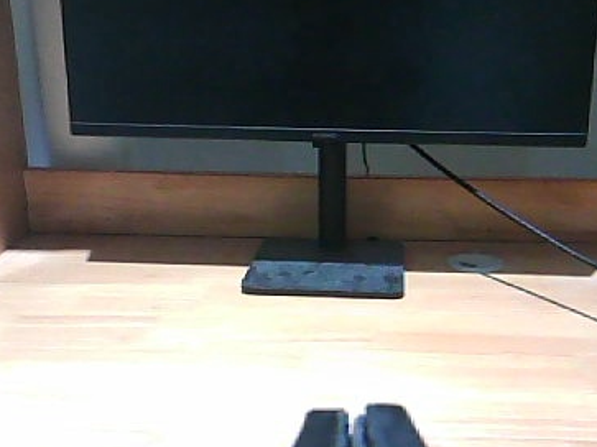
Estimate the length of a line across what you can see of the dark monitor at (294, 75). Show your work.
Real span ≈ 52.9 cm
Edges: (68, 75), (592, 75)
Span in the image = 592 - 68 = 524 px
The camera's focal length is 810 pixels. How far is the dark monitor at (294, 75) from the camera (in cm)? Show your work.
Depth = focal length · real span / span in the image = 810 · 52.9 / 524 = 81.8 cm
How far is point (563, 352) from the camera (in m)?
0.737
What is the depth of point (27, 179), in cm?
102.3
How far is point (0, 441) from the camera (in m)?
0.572
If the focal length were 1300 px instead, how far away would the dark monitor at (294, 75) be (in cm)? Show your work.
Depth = focal length · real span / span in the image = 1300 · 52.9 / 524 = 131.2 cm
